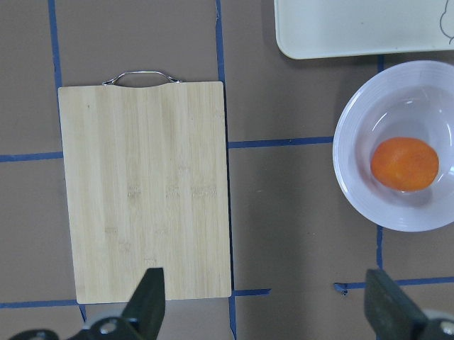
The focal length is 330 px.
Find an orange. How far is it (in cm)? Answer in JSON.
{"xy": [404, 164], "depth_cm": 45.4}
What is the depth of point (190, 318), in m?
0.530
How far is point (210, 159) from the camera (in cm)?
49.4
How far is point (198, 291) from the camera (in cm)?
51.0
